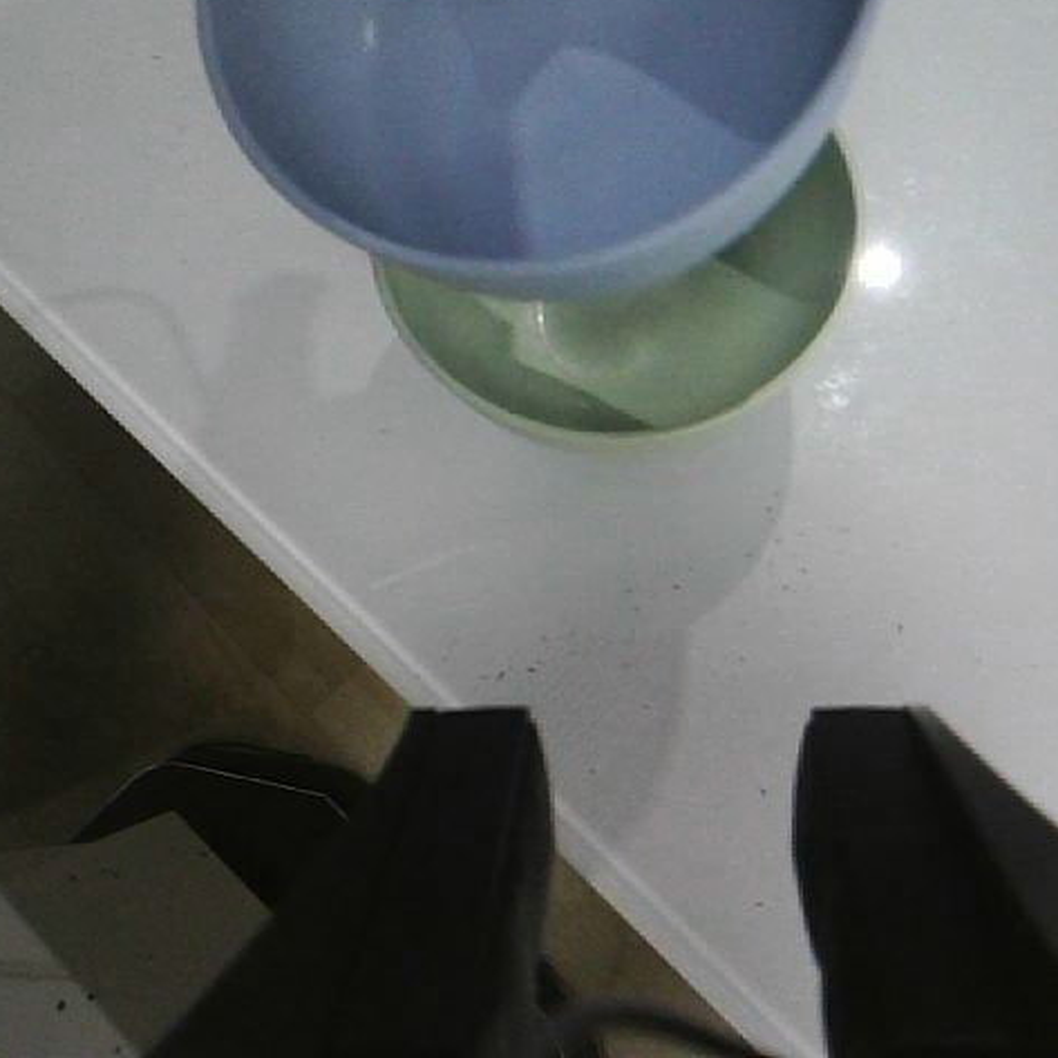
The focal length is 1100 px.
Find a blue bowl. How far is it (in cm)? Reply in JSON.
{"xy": [506, 139], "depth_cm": 26.7}
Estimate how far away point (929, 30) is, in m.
0.40
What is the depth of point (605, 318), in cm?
34.3
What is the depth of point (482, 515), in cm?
33.5
